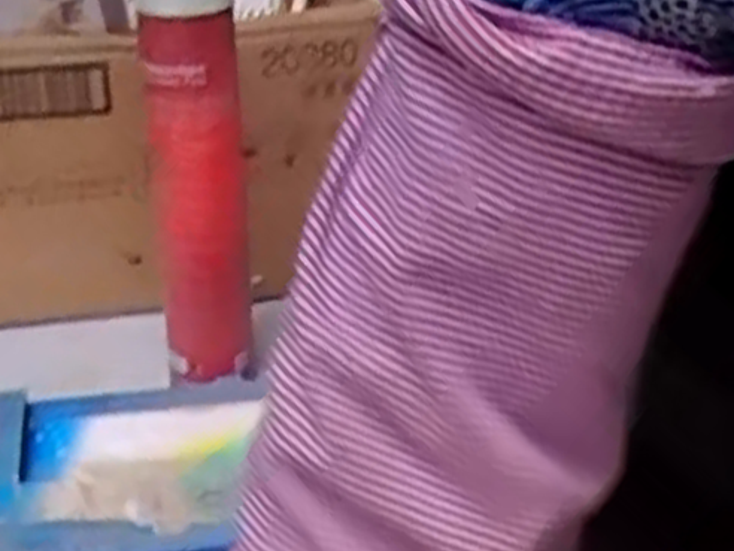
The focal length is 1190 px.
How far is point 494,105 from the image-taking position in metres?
0.244

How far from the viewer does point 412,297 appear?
0.266m

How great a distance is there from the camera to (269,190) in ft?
3.149

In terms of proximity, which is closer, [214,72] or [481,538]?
[481,538]

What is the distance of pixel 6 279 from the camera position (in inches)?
36.13

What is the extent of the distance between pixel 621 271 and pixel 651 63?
0.152 feet

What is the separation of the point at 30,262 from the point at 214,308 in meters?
0.178

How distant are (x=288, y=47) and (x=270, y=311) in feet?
0.689

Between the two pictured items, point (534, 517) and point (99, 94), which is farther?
point (99, 94)

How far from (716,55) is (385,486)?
11.9cm

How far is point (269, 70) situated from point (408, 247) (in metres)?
0.683

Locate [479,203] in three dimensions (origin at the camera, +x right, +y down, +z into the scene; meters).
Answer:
(0.024, -0.015, 0.255)

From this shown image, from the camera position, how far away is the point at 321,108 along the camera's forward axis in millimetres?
947

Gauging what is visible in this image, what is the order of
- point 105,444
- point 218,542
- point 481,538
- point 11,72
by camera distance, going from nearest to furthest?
point 481,538
point 218,542
point 105,444
point 11,72

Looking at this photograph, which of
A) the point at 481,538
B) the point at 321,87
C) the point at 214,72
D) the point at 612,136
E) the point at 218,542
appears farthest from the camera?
the point at 321,87

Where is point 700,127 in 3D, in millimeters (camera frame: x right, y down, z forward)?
(67, -30, 249)

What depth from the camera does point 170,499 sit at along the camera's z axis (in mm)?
608

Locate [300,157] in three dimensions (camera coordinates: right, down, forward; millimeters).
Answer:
(-54, -95, 954)

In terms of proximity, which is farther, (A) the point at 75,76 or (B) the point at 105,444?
(A) the point at 75,76

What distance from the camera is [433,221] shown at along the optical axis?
0.849ft

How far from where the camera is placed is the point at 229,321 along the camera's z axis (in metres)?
0.859

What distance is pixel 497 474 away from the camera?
280 millimetres

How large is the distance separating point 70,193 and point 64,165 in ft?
0.083
